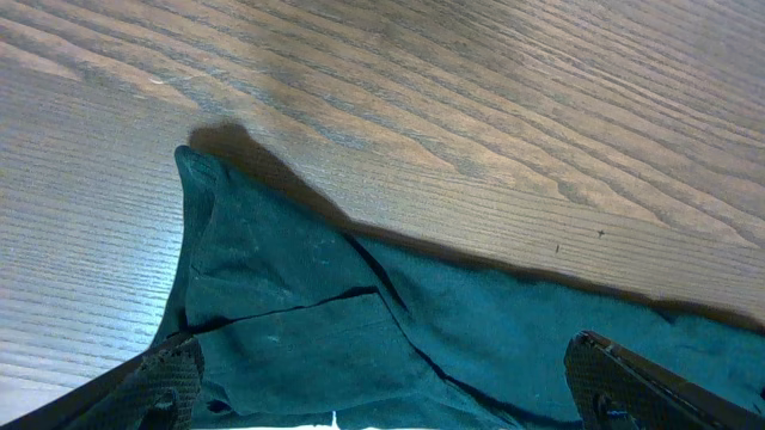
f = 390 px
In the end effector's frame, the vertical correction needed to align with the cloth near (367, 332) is 0.099 meters down.
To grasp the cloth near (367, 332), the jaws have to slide left.
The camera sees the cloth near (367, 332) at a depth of 0.241 meters.
